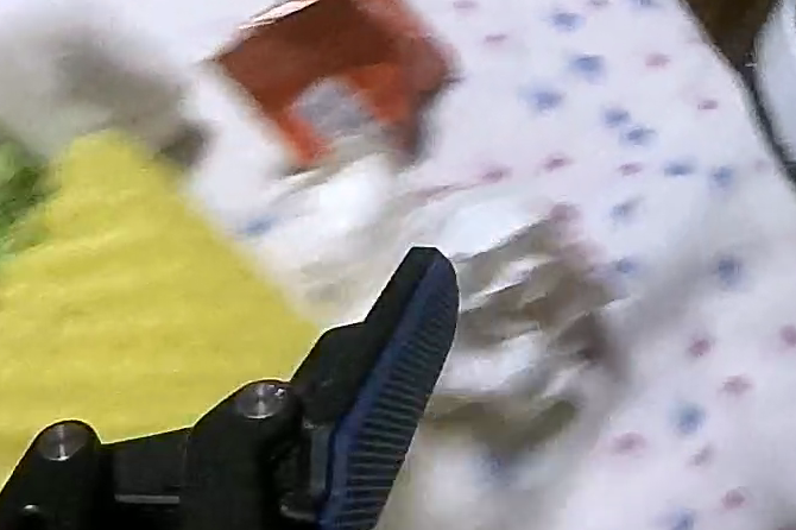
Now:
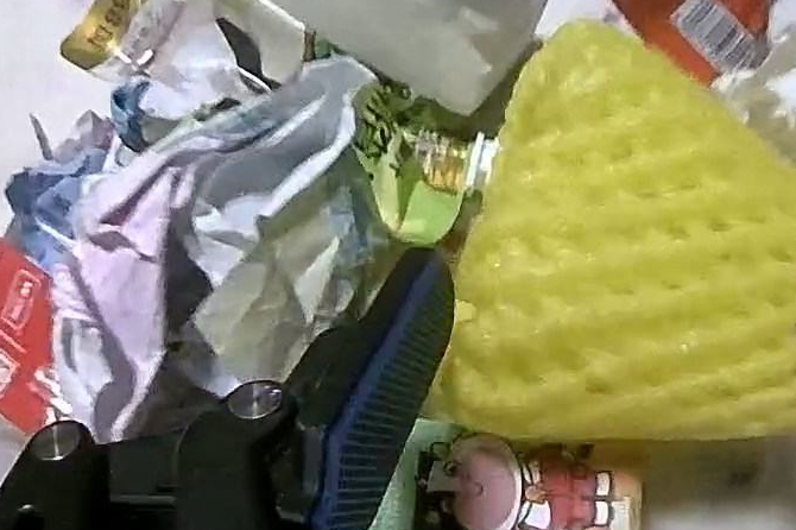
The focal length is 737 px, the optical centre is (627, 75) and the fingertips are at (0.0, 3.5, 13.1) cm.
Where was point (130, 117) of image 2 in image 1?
out of view
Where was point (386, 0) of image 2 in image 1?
[20, 92]
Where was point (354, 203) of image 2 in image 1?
out of view
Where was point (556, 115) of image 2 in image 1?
[51, 231]
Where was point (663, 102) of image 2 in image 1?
[143, 224]
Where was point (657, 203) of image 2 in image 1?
[105, 327]
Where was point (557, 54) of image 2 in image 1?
[70, 169]
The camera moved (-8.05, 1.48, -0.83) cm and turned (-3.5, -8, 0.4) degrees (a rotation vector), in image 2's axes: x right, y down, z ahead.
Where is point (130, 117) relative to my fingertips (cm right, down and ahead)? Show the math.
In image 1: out of view, so can't triangulate
Estimated depth: about 12.7 cm
Right of the camera: about -10.3 cm
Down from the camera: about 0.9 cm
From the fingertips = (right, down, depth) - fingertips = (-10.3, 0.9, 12.7) - (0.0, 3.5, 13.1) = (-10.3, -2.6, -0.4) cm
Between the fingers? no
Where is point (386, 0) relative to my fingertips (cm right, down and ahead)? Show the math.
In image 1: (20, 92)
Lens distortion: too large to triangulate
Estimated depth: about 18.1 cm
Right of the camera: about -6.2 cm
Down from the camera: about -1.9 cm
From the fingertips = (right, down, depth) - fingertips = (-6.2, -1.9, 18.1) - (0.0, 3.5, 13.1) = (-6.2, -5.4, 5.0) cm
Between the fingers? no
